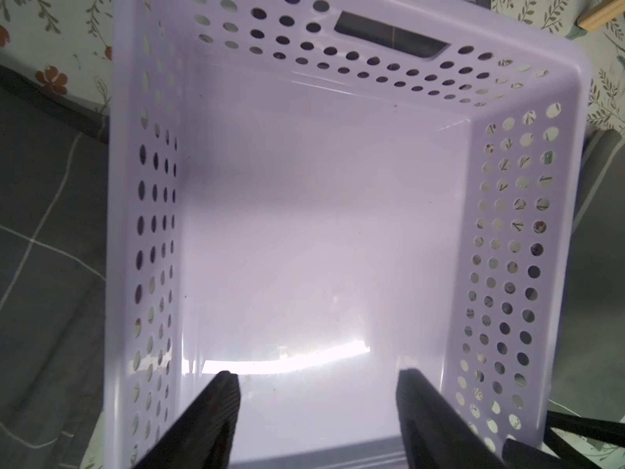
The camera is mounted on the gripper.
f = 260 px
Question: What's the depth to the surface at [214, 138]? I need it in millimeters.
Answer: Approximately 183mm

Question: Depth order question: does the surface at [153, 395] come after the surface at [363, 206] going away from the camera?
Answer: No

Question: Report the depth value at the surface at [475, 373]. I need it in millimeters.
Answer: Approximately 222mm

Question: Distance of the surface at [214, 138] relative to the surface at [160, 253]? I need it in millimeters.
Answer: Approximately 84mm

Question: Estimate depth: the surface at [441, 187]. I need it in millimeters.
Answer: Approximately 232mm

Question: The surface at [258, 304] is how far from the camera? I need it in millimeters.
Answer: Approximately 201mm

